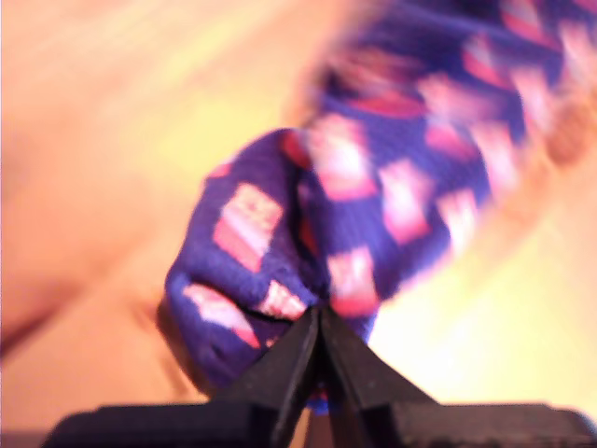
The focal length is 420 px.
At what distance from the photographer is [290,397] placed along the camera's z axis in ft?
0.275

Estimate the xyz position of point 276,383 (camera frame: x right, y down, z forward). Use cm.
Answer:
(-0.7, 3.1, 8.7)

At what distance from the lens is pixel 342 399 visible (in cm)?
9.3

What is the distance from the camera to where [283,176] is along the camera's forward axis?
0.140 m

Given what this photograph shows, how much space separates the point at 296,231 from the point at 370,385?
0.059 m

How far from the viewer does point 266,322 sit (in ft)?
0.404

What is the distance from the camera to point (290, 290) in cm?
12.1

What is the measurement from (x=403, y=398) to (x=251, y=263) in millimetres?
60

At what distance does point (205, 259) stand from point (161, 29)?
0.124 m

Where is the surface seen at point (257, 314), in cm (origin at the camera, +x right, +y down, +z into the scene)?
(-1.5, 2.4, 12.4)

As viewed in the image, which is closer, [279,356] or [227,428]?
[227,428]

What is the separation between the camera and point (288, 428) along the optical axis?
0.272 feet

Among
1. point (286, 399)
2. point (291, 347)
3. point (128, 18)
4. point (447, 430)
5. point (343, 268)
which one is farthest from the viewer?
point (128, 18)

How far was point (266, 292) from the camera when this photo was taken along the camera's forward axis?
0.395 feet

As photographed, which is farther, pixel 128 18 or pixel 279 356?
pixel 128 18

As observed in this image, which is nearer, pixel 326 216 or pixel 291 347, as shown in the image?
pixel 291 347

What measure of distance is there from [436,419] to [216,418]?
2.9cm

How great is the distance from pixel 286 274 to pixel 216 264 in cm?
2.1

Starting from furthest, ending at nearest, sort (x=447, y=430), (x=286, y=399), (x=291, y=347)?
1. (x=291, y=347)
2. (x=286, y=399)
3. (x=447, y=430)

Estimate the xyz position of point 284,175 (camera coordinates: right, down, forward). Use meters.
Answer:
(-0.008, -0.019, 0.141)

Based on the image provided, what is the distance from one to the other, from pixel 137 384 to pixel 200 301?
0.127ft

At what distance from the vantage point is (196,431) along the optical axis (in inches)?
2.13

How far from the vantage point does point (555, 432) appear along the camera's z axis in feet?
0.172
